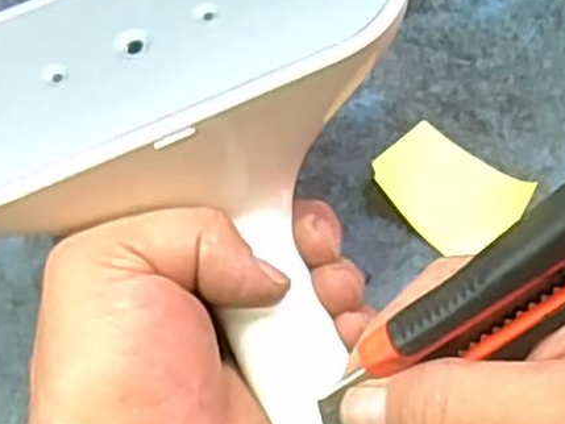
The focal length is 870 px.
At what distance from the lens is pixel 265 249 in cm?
29.2

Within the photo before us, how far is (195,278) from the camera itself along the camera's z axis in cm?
27.0

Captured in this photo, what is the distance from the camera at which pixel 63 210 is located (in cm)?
26.9

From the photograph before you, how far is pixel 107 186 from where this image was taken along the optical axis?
0.267 m

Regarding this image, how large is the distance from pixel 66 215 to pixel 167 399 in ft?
0.201

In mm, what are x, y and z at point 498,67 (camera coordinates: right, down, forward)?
(97, -65, 389)

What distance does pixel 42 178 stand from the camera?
0.857 ft

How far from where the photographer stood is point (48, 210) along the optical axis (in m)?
0.268

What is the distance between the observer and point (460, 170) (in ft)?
1.159

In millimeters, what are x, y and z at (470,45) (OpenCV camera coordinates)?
(86, -75, 397)

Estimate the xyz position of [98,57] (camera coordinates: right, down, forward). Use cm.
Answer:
(-5.0, -4.3, 27.9)

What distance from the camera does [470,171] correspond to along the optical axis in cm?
35.2

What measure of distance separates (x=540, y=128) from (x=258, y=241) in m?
0.147

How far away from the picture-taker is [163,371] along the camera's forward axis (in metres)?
0.250
